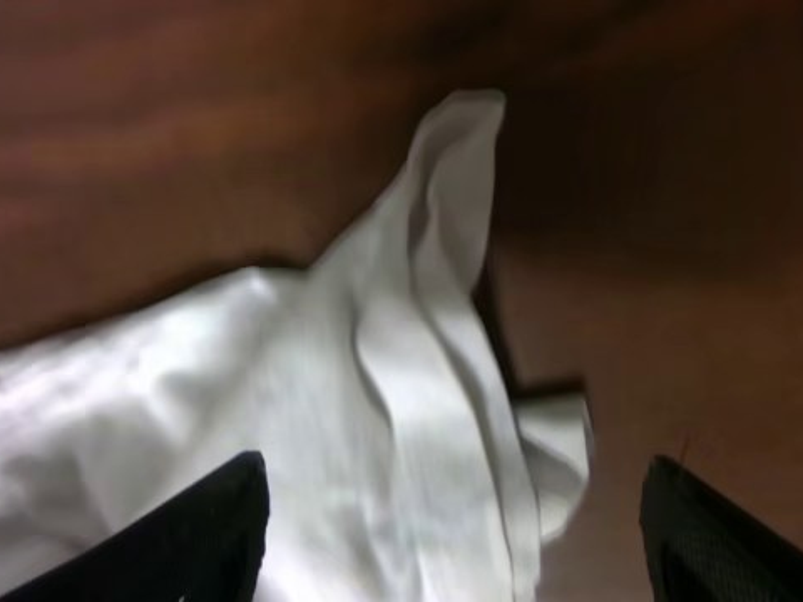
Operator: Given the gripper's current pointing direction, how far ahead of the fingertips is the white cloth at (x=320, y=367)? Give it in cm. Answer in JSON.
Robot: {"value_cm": 7.5}
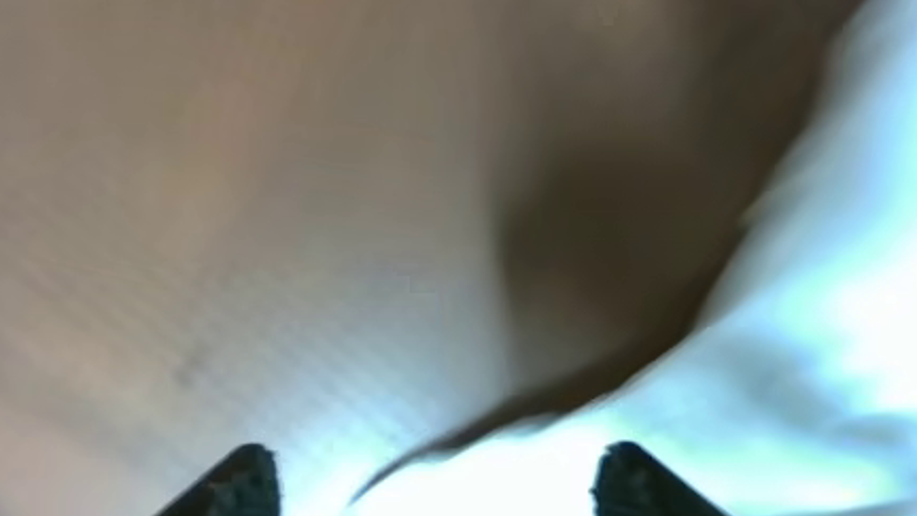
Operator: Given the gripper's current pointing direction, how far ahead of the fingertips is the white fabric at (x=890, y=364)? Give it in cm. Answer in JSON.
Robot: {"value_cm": 8.1}
